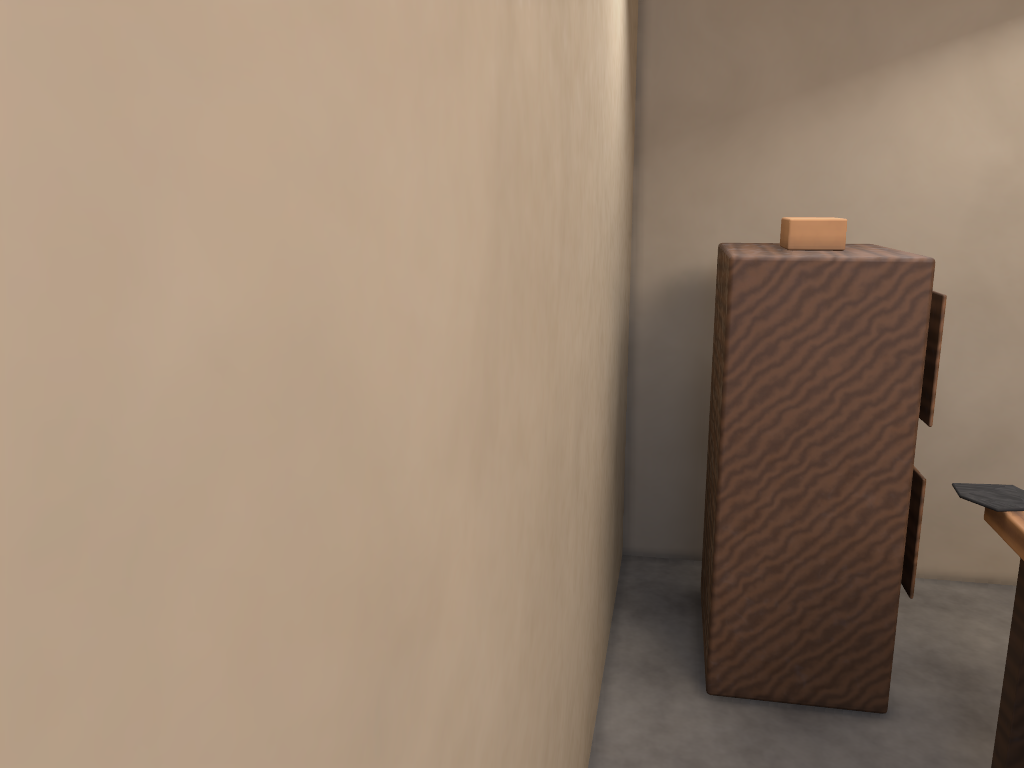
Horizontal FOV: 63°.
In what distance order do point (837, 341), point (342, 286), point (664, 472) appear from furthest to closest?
point (664, 472) → point (837, 341) → point (342, 286)

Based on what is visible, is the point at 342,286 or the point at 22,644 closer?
the point at 22,644

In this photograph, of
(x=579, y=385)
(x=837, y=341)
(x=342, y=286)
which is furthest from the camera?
(x=837, y=341)

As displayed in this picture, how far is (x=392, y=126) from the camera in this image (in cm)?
45.1

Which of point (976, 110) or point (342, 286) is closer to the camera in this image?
point (342, 286)

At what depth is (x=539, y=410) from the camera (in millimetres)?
995

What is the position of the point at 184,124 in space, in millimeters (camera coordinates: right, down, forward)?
(-103, -82, 263)

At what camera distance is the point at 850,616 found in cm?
206.7

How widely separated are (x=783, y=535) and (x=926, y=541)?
109.3 centimetres

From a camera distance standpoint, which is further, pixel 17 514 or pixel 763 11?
pixel 763 11

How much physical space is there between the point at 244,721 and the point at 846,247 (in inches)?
88.31

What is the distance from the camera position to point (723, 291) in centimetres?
213.9

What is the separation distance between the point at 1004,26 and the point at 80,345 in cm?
295.0

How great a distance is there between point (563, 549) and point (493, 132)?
0.760m

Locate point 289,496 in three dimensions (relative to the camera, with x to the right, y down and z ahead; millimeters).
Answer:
(-93, 47, 346)

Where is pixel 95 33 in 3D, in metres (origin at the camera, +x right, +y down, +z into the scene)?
(-0.111, -0.093, 0.221)

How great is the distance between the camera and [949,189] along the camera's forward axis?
8.521 ft

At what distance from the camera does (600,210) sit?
166.5 centimetres

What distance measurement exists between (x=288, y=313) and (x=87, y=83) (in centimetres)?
13.1

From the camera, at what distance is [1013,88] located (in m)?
2.506

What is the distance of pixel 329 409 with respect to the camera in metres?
0.383

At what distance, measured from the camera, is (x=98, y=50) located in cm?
22.3

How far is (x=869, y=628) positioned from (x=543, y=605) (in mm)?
1325
